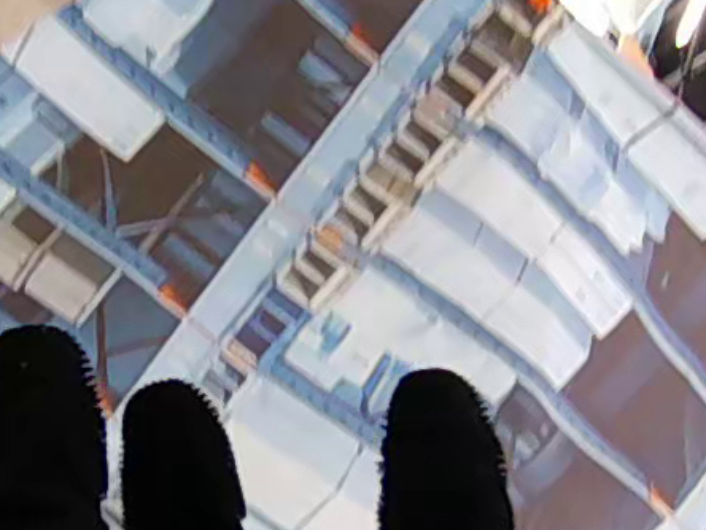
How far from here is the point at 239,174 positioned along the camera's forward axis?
2.261ft

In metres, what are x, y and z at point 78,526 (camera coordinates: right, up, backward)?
(-0.030, -0.029, -0.090)

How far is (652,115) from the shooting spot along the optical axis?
1.118 m

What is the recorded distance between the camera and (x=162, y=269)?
60.3 centimetres

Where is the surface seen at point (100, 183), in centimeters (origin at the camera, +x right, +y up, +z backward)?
(-18.1, 5.8, -61.0)

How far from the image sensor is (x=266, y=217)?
681 mm

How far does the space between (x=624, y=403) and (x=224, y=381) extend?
40.5 cm

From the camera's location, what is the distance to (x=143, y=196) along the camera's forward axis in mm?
626

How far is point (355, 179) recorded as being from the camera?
76.1 centimetres

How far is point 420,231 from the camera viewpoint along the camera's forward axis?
774mm

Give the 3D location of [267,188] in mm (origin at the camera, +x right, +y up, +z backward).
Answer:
(-70, 59, -699)

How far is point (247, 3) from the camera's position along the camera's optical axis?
31.31 inches

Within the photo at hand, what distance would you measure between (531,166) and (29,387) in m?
0.858

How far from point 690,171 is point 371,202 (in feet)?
1.701

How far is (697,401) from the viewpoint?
0.892 m

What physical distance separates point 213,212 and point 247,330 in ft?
0.322
